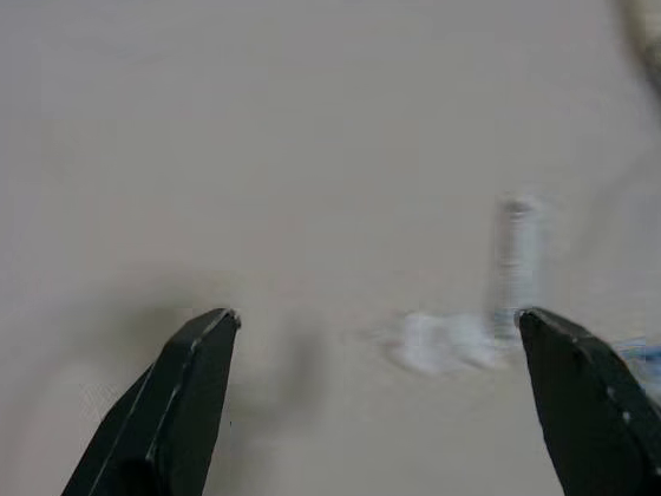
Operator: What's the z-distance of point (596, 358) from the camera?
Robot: It's about 8.1 cm away.
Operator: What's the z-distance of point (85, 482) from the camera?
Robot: It's about 6.3 cm away.
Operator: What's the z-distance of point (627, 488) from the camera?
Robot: It's about 6.7 cm away.
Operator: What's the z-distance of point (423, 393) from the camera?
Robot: It's about 32.6 cm away.
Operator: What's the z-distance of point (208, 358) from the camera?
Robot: It's about 9.1 cm away.
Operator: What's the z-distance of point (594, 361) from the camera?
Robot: It's about 8.0 cm away.
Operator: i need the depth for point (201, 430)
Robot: I'd estimate 8.4 cm.
